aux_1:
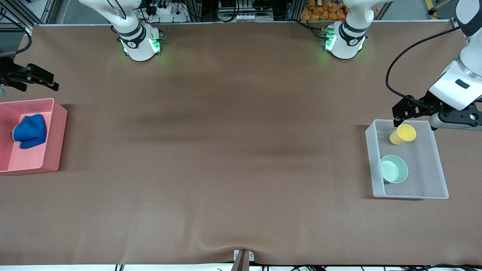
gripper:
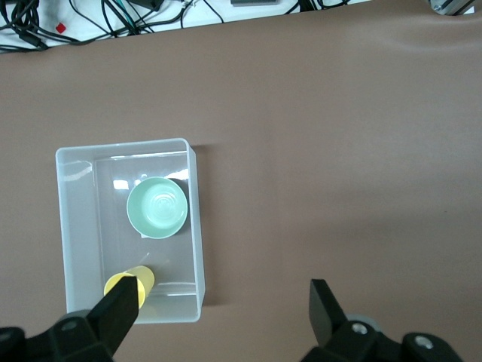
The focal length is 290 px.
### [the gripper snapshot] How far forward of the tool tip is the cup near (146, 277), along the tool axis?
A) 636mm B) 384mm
B)

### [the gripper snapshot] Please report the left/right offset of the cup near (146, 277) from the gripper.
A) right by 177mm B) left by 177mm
B)

